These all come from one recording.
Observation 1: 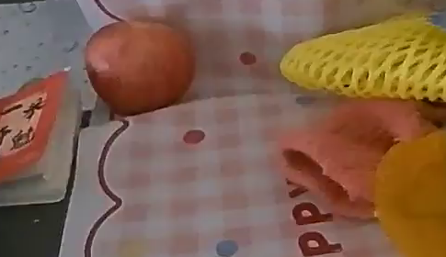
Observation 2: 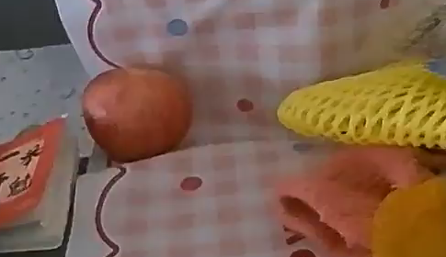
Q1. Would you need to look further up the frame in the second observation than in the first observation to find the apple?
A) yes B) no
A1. B

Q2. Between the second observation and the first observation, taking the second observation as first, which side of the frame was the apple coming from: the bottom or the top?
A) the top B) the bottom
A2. B

